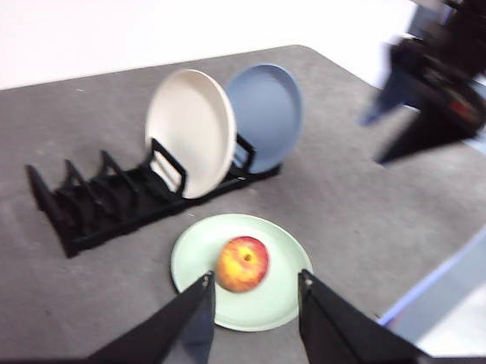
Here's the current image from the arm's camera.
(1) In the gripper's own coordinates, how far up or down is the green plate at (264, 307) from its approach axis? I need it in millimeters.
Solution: Offset is 247 mm down.
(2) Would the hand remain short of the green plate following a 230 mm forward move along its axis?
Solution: Yes
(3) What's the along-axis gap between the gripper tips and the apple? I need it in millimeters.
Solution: About 339 mm.
